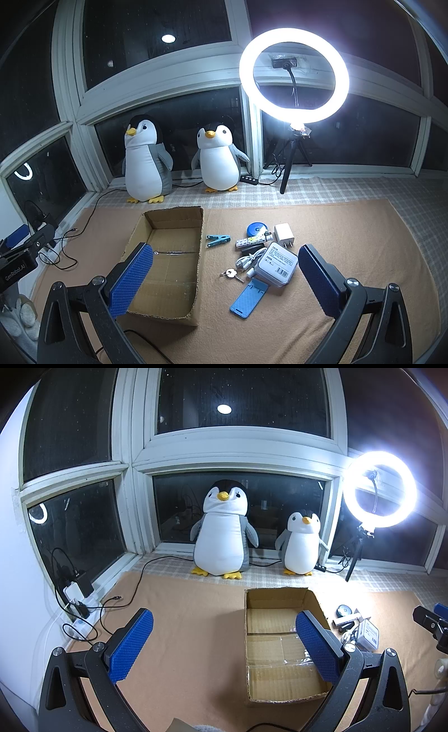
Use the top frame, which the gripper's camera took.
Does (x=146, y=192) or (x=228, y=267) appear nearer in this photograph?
(x=228, y=267)

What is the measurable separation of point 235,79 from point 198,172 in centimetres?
35.9

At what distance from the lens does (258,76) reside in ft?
1.246

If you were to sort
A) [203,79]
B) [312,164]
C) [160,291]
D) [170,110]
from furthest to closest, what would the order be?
[312,164]
[170,110]
[203,79]
[160,291]

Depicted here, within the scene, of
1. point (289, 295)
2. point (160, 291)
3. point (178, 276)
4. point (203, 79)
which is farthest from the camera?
point (203, 79)

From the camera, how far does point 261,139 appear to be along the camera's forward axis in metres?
0.525

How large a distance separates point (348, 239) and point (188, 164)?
59.1cm

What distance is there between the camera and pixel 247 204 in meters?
0.494

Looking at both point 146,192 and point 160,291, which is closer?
point 160,291

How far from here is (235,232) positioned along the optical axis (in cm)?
41.1

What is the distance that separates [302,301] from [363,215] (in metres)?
0.317

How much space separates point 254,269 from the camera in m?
0.296

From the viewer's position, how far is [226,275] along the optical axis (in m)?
0.319

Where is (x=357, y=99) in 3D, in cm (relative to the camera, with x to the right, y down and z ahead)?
(47.7, -34.1, 41.2)

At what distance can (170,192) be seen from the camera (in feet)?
1.943

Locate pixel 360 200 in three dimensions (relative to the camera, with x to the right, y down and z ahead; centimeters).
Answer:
(43.2, 1.9, 42.9)

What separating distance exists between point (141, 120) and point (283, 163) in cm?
47.9

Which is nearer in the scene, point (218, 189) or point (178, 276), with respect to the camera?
point (178, 276)

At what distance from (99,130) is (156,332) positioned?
0.777 metres

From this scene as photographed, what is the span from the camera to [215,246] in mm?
384

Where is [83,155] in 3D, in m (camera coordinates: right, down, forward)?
(-0.634, -0.175, 0.572)

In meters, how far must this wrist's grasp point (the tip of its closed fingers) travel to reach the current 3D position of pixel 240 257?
0.243

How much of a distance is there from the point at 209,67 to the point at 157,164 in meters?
0.343

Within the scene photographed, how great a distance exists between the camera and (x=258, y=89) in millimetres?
363

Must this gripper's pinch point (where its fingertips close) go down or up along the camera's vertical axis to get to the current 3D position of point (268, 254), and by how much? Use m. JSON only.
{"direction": "down", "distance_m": 0.074}

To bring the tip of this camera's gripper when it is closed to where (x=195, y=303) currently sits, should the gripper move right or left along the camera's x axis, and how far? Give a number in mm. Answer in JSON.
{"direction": "left", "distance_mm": 47}

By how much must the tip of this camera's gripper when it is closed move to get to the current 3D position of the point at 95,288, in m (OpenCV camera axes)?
(-0.064, 0.009, -0.072)
